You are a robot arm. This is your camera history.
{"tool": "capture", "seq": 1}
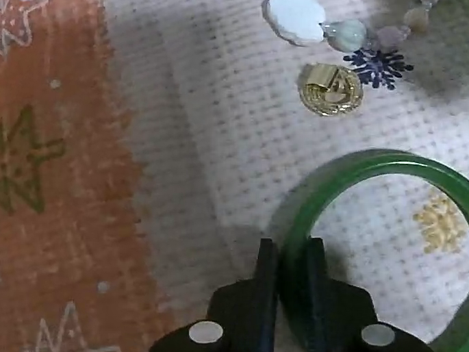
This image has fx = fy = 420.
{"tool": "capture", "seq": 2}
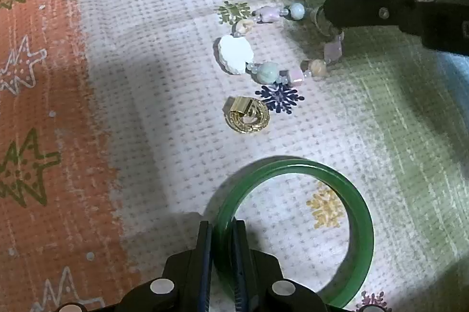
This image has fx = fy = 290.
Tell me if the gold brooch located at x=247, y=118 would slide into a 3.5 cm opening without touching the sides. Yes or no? Yes
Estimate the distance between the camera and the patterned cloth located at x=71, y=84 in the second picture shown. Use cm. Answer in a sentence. The scene depth at the patterned cloth located at x=71, y=84 in the second picture shown is 14 cm.
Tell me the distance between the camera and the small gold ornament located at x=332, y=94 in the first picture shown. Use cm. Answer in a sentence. The distance from the camera to the small gold ornament located at x=332, y=94 in the first picture shown comes out to 14 cm.
